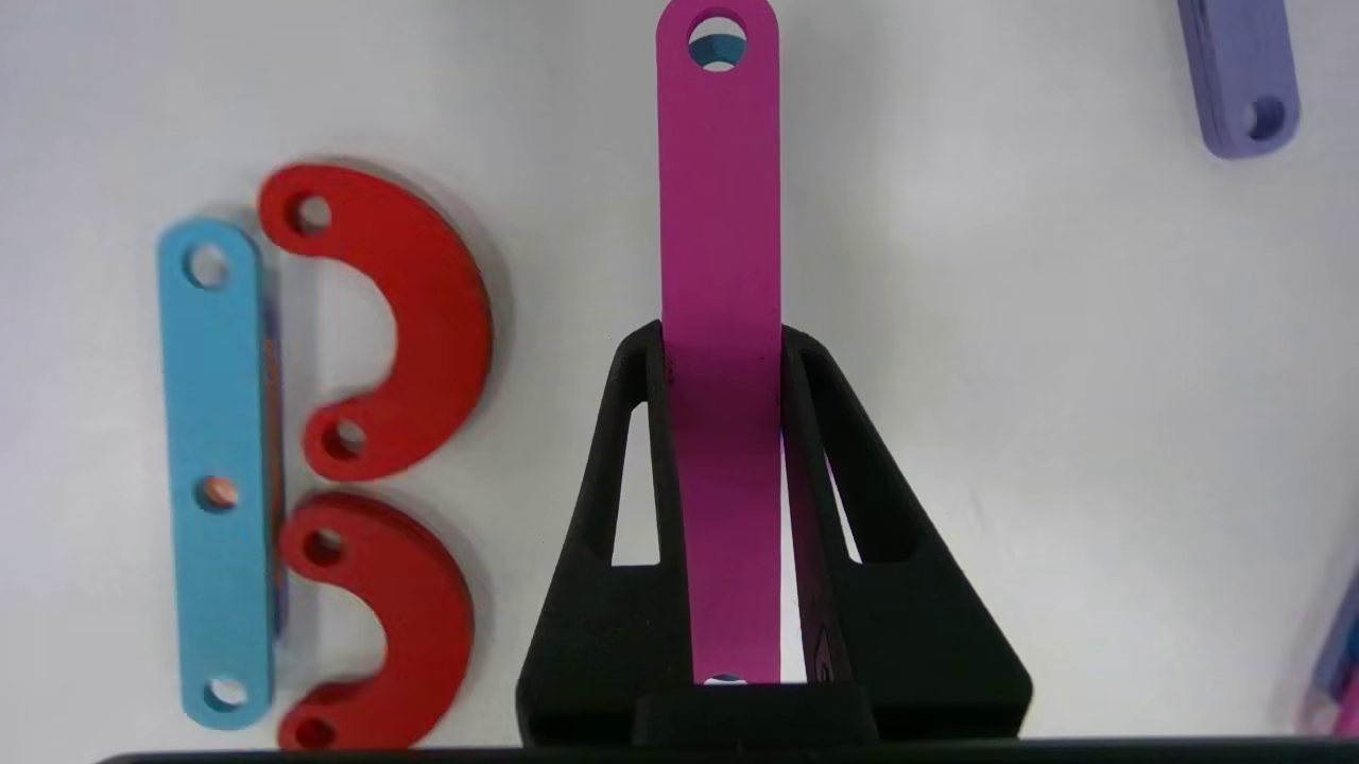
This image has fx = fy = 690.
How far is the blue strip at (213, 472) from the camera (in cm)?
15.2
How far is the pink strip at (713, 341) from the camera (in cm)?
11.7
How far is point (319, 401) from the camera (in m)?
0.161
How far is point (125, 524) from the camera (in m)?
0.164
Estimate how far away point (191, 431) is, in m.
0.150
